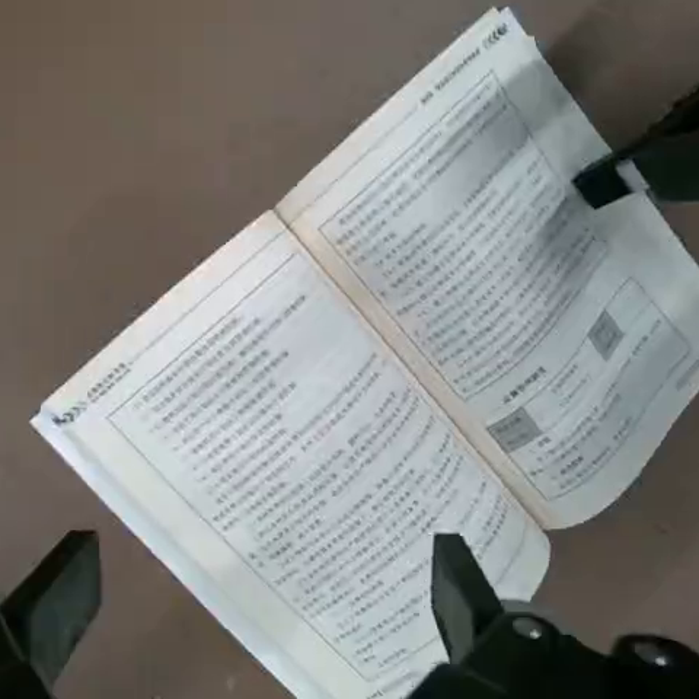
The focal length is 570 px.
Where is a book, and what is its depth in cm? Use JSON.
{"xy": [434, 345], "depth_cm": 29.0}
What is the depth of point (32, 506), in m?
0.29
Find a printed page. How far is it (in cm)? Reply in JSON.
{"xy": [249, 428], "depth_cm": 26.2}
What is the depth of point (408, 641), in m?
0.29
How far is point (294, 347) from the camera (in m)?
0.26
